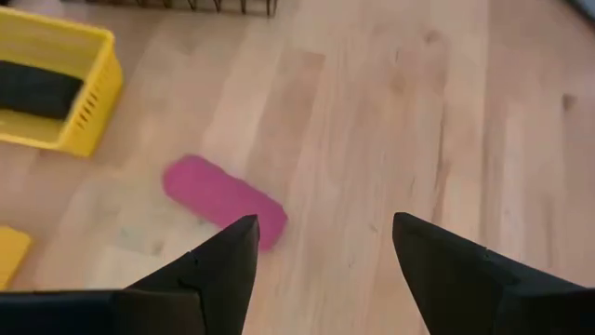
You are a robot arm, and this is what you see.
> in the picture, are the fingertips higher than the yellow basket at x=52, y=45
no
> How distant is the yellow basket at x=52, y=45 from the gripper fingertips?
around 12.3 inches
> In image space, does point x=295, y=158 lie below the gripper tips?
no
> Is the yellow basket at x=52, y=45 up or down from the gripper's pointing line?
up
